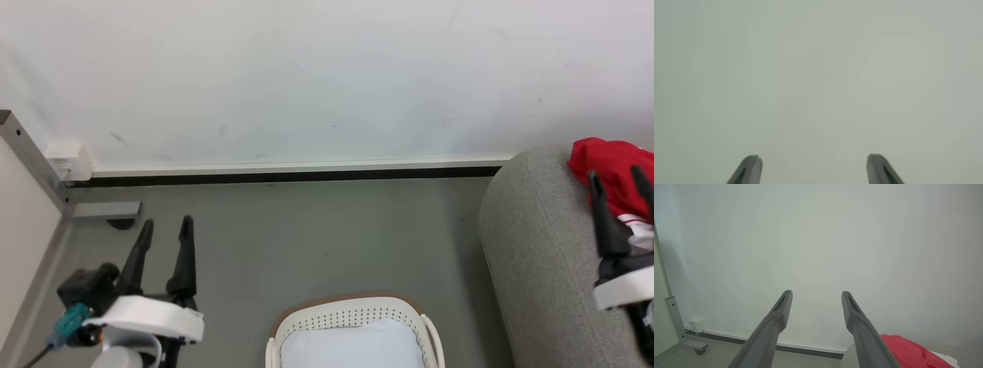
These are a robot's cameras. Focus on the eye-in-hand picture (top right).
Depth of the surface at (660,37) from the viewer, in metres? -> ~0.588 m
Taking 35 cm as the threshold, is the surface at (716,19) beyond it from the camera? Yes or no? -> Yes
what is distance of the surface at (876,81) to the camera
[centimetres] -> ~67.1 cm
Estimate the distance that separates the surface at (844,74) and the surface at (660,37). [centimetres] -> ~42.5 cm
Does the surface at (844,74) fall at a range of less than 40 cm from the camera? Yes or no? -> No
